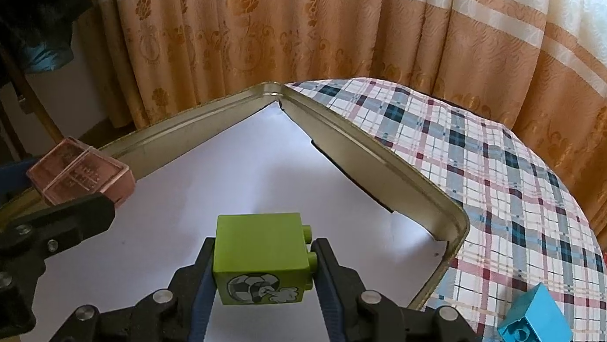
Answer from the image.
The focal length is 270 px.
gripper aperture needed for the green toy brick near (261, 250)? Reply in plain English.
Best guess: 4.1 centimetres.
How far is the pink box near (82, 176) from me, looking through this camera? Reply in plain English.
11.5 centimetres.
